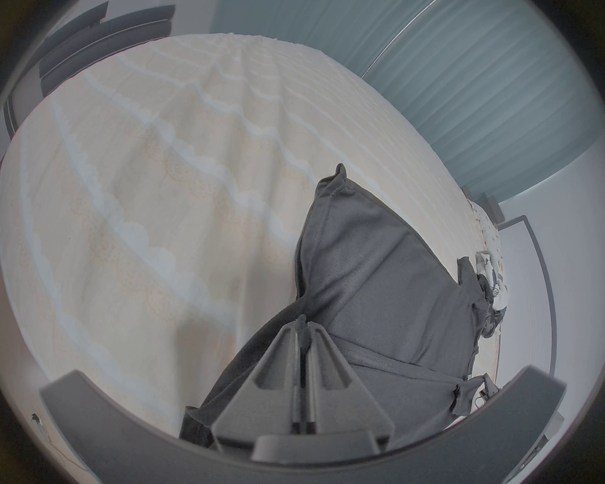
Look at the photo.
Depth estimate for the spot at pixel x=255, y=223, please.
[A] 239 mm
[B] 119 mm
B
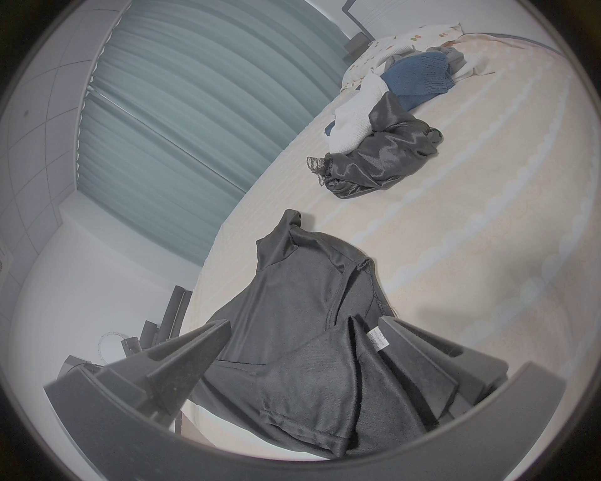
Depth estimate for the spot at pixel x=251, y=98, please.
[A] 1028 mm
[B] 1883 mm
A
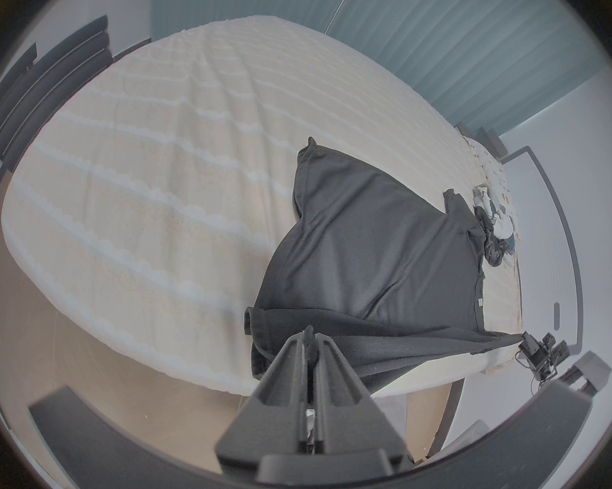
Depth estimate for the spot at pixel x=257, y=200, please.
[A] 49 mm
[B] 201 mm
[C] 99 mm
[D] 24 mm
B
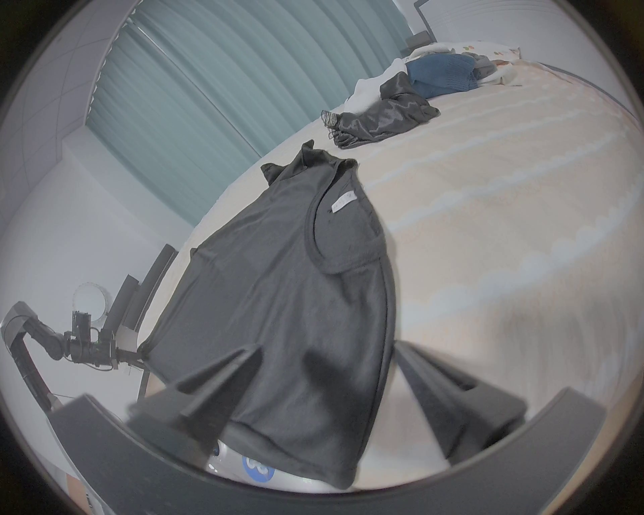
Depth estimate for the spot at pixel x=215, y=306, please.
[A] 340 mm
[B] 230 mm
B
